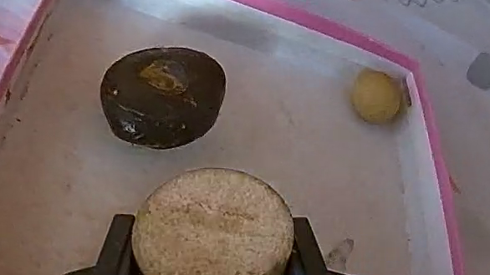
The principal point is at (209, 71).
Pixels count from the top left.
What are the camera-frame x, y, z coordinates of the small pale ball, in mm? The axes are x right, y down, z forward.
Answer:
(85, 2, 245)
